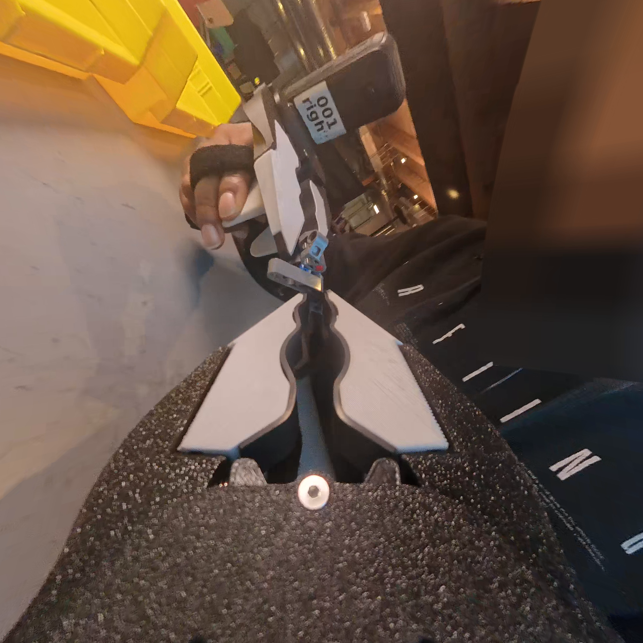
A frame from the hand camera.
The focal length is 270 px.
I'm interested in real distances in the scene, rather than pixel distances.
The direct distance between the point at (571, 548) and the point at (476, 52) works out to 439.8 cm.
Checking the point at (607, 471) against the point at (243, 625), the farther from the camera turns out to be the point at (607, 471).
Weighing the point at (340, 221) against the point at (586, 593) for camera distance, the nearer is the point at (586, 593).
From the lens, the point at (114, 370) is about 13.5 cm away.
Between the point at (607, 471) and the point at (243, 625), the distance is 26.0 cm.
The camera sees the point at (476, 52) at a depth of 293.0 cm.
